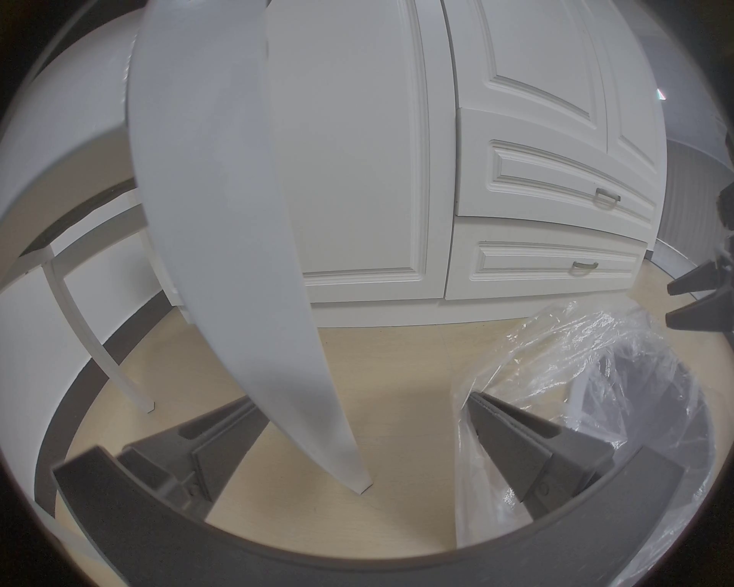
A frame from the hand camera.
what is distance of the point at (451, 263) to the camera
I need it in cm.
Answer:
The camera is 37.2 cm from the point at (451, 263).
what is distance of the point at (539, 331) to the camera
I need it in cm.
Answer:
The camera is 39.1 cm from the point at (539, 331).
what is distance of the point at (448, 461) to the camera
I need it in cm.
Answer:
The camera is 22.1 cm from the point at (448, 461).
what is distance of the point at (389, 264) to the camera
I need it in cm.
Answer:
The camera is 38.3 cm from the point at (389, 264).
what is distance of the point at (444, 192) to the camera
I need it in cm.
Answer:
The camera is 30.0 cm from the point at (444, 192).
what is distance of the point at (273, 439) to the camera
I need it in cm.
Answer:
The camera is 26.0 cm from the point at (273, 439).
